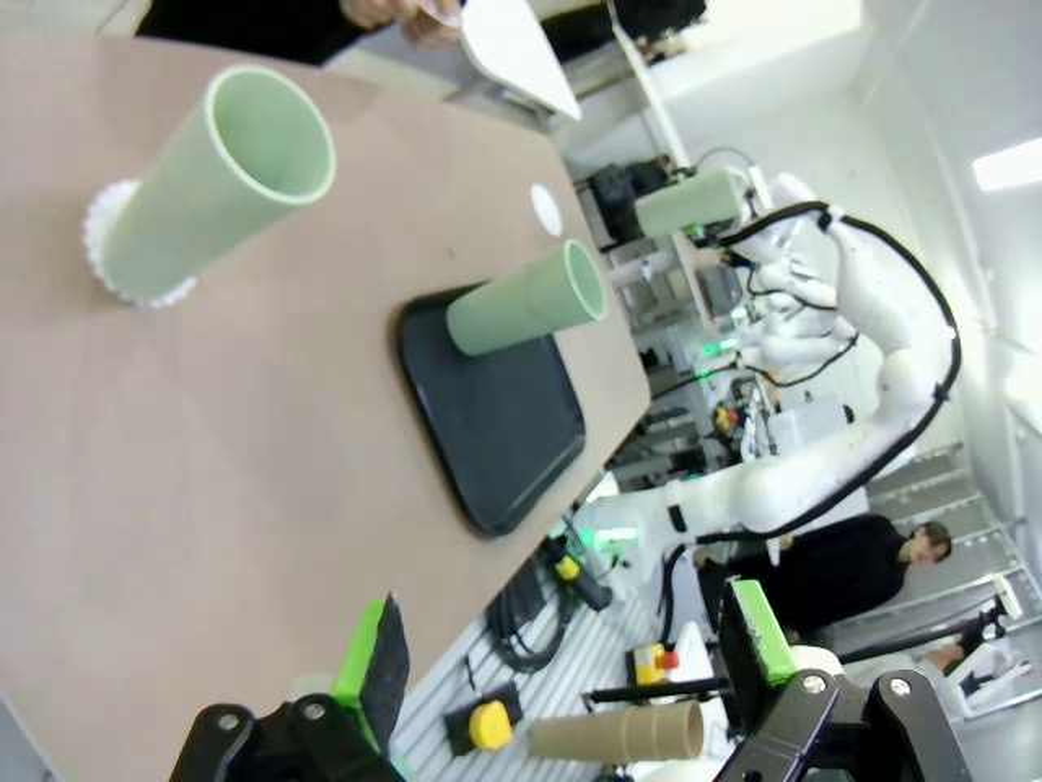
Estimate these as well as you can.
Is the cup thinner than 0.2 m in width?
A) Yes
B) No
A
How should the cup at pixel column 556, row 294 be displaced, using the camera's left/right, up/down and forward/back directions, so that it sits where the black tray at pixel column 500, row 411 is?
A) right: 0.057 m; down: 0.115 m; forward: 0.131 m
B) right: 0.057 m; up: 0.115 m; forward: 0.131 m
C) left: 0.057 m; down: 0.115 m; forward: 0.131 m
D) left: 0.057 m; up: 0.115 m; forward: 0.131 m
C
